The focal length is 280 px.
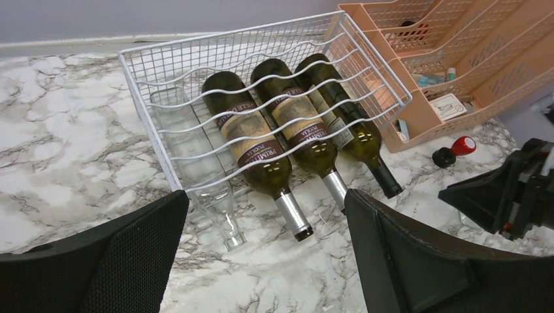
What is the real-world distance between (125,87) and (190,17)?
0.19 metres

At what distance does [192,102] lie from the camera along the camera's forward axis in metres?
0.51

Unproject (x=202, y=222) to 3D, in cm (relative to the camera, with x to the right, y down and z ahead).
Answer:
(-11.6, 9.4, 42.3)

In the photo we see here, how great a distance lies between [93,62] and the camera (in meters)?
0.49

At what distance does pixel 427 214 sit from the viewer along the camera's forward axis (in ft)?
1.74

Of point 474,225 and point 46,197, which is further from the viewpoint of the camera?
point 474,225

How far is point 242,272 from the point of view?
16.05 inches

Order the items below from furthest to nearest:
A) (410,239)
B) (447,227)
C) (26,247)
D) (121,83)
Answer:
(447,227) → (121,83) → (26,247) → (410,239)

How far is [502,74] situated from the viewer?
2.072 ft

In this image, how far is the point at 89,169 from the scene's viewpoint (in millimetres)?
416

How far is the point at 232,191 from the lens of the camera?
452 mm

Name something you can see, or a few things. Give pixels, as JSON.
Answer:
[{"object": "clear empty bottle", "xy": [190, 139]}]

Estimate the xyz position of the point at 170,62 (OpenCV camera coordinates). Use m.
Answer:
(-0.205, -0.184, 0.531)

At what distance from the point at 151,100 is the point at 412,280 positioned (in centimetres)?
49.9

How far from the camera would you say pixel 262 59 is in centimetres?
59.0

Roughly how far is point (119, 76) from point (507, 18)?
79.3cm

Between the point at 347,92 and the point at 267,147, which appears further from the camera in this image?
the point at 347,92

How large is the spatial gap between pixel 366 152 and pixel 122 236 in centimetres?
44.8
